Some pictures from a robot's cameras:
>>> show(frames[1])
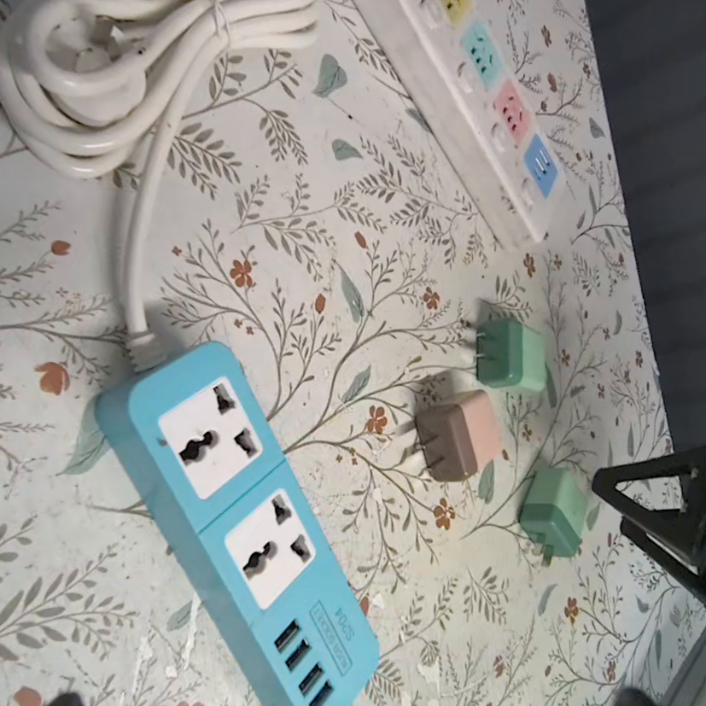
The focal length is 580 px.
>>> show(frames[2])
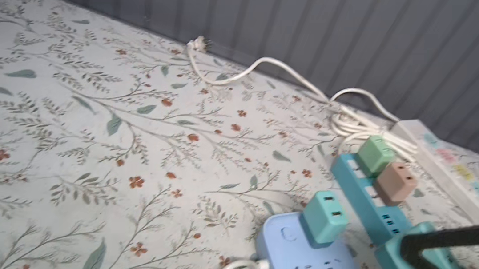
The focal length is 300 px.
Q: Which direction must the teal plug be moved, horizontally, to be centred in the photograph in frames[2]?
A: Left
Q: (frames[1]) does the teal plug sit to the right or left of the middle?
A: Right
